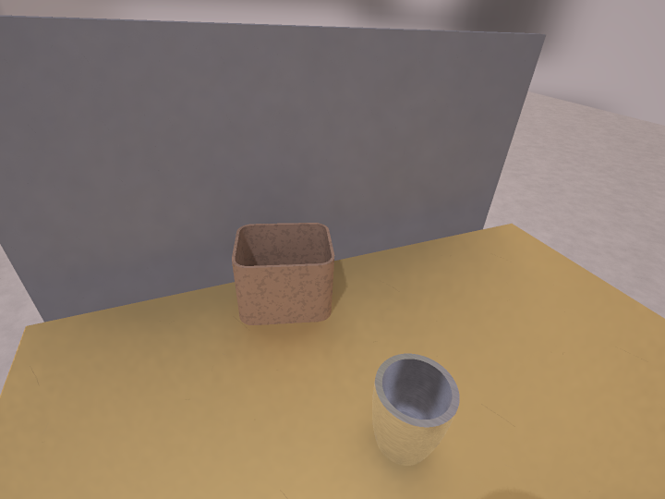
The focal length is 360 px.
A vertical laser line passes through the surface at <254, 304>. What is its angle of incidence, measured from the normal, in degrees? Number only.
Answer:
90
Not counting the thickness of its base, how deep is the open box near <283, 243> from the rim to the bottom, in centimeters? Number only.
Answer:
6.8
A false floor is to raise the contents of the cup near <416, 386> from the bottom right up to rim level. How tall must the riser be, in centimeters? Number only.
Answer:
5.5
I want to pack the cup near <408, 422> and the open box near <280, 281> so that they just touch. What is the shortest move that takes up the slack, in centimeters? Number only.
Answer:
10.5
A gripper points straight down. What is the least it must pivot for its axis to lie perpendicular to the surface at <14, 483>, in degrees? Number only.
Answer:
0
